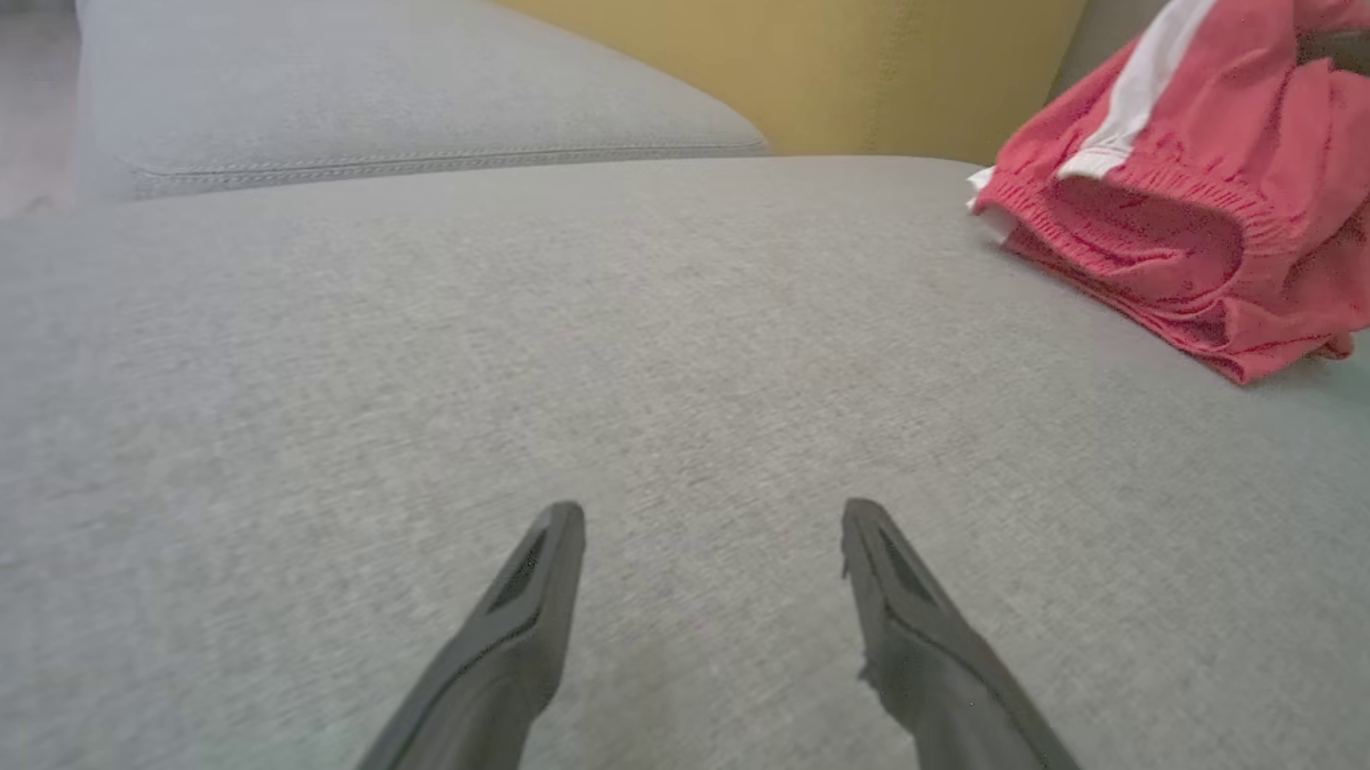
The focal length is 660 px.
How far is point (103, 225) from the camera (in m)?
0.201
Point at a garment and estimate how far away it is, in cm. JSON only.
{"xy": [1229, 213], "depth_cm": 23.0}
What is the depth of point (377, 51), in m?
0.523
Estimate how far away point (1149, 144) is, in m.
0.259
